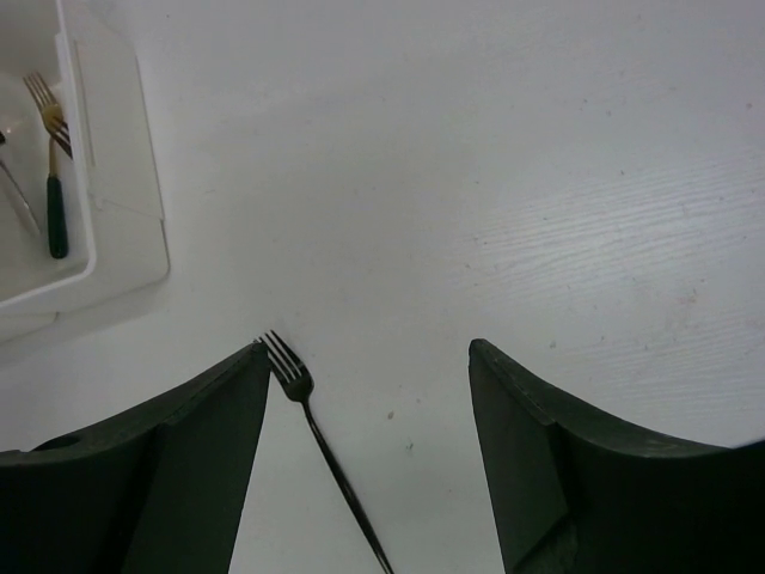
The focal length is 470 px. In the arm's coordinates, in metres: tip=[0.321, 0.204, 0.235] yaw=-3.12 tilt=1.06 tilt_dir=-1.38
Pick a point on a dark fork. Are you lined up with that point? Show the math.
Dark fork: pixel (293, 376)
Going straight down, the gripper lands at: (465, 360)
Error right in the picture ≈ -0.137 m
Error up in the picture ≈ -0.010 m
Picture right, in the arm's axes = (cos(yaw), sin(yaw)) = (cos(-3.12), sin(-3.12)) = (-1.000, -0.022)
Picture up, in the arm's axes = (-sin(yaw), cos(yaw)) = (0.022, -1.000)
Move = error right × picture right + error up × picture up = -0.137 × (-1.000, -0.022) + (-0.010) × (0.022, -1.000) = (0.137, 0.013) m
Goal = tip + move = (0.321, 0.204) + (0.137, 0.013) = (0.458, 0.217) m
Length of the move = √(0.137² + 0.013²) = 0.138 m
Lined up (within 0.02 m)? 0.138 ≥ 0.02, so no
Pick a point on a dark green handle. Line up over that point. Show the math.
Dark green handle: pixel (56, 218)
Going straight down, the gripper lands at: (465, 360)
Error right in the picture ≈ -0.384 m
Error up in the picture ≈ 0.142 m
Picture right, in the arm's axes = (cos(yaw), sin(yaw)) = (cos(-3.12), sin(-3.12)) = (-1.000, -0.022)
Picture up, in the arm's axes = (-sin(yaw), cos(yaw)) = (0.022, -1.000)
Move = error right × picture right + error up × picture up = -0.384 × (-1.000, -0.022) + 0.142 × (0.022, -1.000) = (0.387, -0.134) m
Goal = tip + move = (0.321, 0.204) + (0.387, -0.134) = (0.708, 0.070) m
Length of the move = √(0.387² + (-0.134)²) = 0.410 m
Already lined up (within 0.02 m)? 0.410 ≥ 0.02, so no
